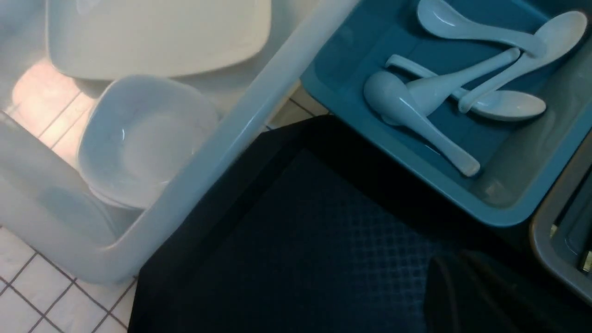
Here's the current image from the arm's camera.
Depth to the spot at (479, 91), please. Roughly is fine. Around 17 in
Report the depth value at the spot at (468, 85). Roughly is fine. Around 17 in
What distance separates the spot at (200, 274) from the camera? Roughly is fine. Around 15 in
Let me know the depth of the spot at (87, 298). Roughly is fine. Around 16 in
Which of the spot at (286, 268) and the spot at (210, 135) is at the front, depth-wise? The spot at (210, 135)
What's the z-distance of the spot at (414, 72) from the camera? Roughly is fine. Around 17 in
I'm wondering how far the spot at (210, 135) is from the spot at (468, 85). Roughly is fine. Around 11 in
